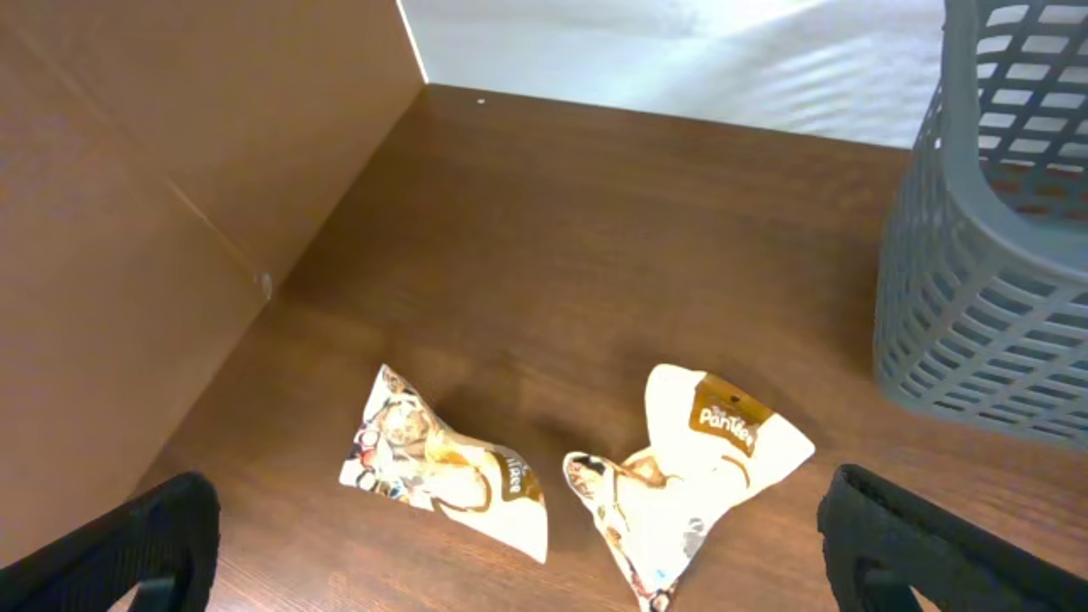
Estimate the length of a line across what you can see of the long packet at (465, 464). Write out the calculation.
True size ≈ 18.0 cm
Opposite edges: (363, 424), (543, 495)
Size in the image = √((543 − 363)² + (495 − 424)²) = 193 px
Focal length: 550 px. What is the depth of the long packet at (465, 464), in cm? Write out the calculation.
Distance = focal length × true size ÷ size in the image = 550 × 18.0 ÷ 193 = 51.3 cm
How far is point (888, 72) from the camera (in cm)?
59.9
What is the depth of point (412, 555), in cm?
49.8
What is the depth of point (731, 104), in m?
0.705
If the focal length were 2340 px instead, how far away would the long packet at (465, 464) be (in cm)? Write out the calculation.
Distance = focal length × true size ÷ size in the image = 2340 × 18.0 ÷ 193 = 218.2 cm
